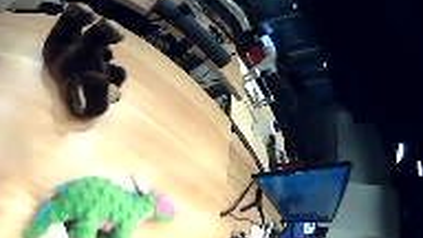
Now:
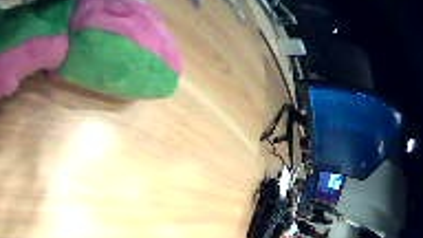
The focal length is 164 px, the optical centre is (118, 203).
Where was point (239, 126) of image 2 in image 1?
[202, 216]
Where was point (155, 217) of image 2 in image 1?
out of view
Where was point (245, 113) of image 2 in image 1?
[207, 208]
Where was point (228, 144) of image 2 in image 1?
[195, 225]
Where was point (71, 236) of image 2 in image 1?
out of view
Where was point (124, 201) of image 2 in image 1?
out of view
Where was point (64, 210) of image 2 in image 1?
out of view
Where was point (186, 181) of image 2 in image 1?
out of view
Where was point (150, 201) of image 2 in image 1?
out of view
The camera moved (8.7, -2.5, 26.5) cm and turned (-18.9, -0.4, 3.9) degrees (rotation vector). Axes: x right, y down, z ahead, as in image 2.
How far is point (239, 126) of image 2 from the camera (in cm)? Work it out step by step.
In image 1: (202, 216)
Lens distortion: too large to triangulate
Depth ≈ 18.2 cm
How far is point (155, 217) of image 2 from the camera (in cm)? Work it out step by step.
In image 1: out of view, so can't triangulate
Depth ≈ 15.6 cm
